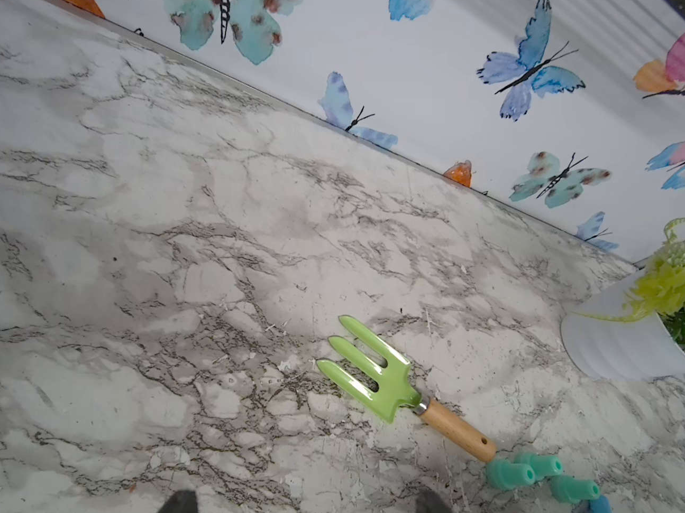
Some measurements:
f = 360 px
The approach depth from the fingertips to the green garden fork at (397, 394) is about 20.9 cm.
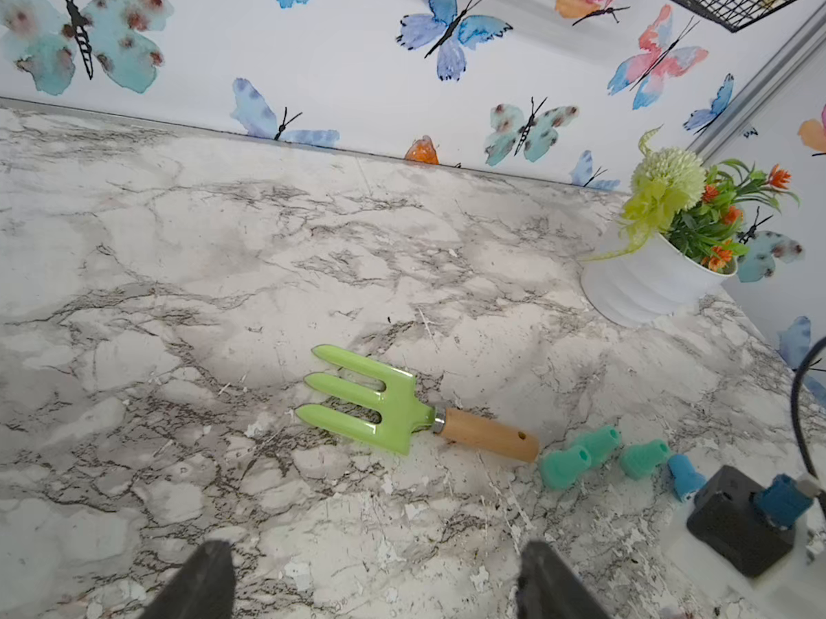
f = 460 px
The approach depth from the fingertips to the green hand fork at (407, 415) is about 21.9 cm.
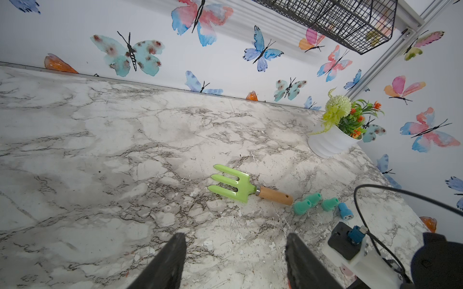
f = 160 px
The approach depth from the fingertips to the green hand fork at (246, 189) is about 22.0 cm.
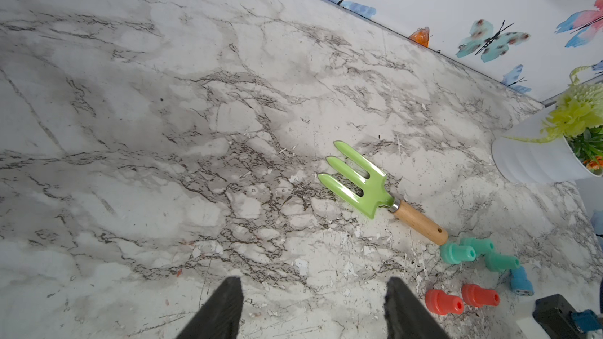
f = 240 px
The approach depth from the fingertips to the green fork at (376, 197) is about 19.7 cm.
